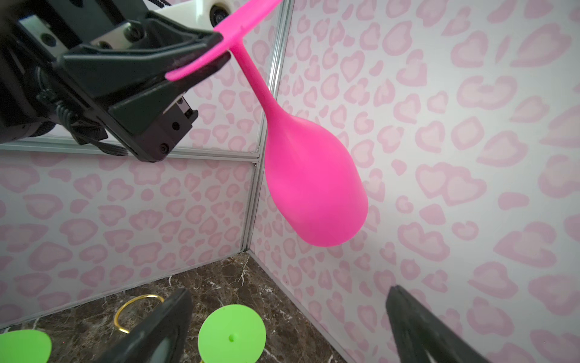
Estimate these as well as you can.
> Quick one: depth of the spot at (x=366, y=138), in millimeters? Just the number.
546
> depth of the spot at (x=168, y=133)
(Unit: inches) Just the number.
6.5
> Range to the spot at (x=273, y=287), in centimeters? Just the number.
73.3
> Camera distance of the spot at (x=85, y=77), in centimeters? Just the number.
10.6
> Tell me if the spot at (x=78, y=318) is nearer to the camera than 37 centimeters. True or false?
False
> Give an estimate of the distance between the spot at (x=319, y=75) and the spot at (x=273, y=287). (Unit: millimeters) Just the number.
694
